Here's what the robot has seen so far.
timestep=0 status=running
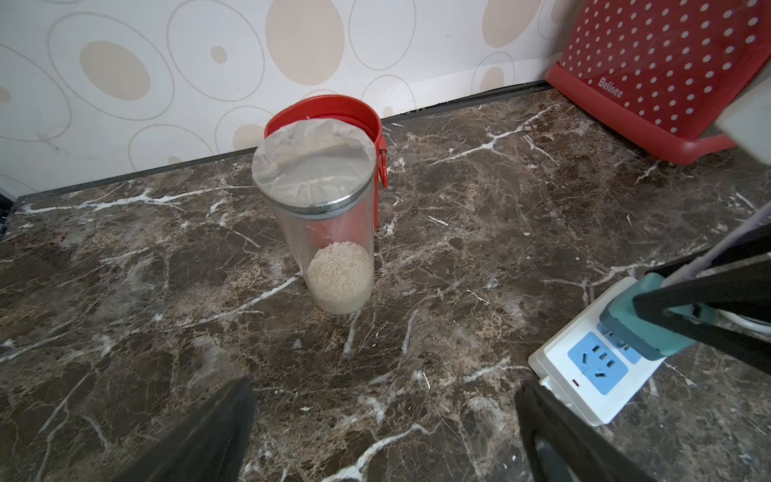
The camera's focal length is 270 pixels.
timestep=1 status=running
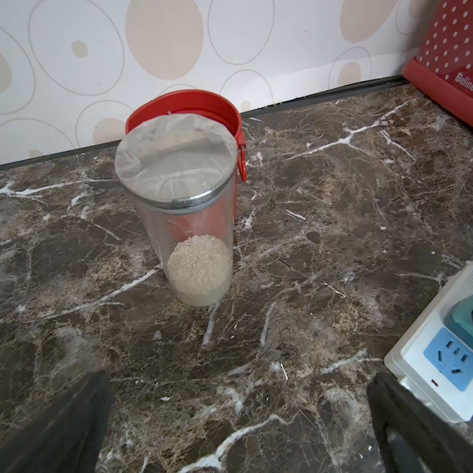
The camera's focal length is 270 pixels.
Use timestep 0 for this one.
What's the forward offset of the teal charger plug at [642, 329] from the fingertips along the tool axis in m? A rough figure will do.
approx. 0.08 metres
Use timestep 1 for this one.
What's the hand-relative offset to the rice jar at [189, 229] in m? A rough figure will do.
0.03 metres to the left, then 0.02 metres up, then 0.08 metres forward
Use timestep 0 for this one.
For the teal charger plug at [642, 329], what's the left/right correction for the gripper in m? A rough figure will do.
0.18 metres to the right
